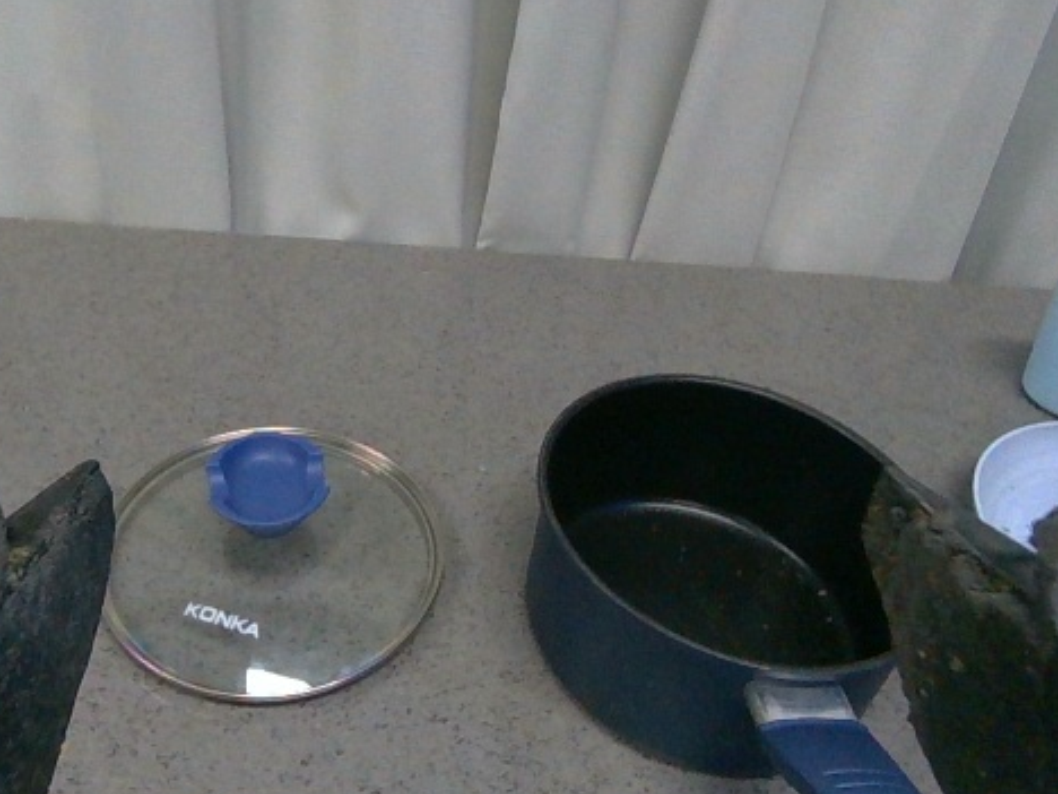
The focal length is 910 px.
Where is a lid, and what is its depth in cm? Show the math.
Position in the image: (276, 553)
Endpoints: (257, 702), (296, 429)
Size in the image = √((296 − 257)² + (702 − 429)²) = 276 px
Physical size ≈ 12.3 cm
Depth = focal length × physical size ÷ size in the image = 910 × 12.3 ÷ 276 = 40.6 cm
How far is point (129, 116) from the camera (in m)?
0.668
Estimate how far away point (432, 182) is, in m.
0.687
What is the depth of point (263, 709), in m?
0.377
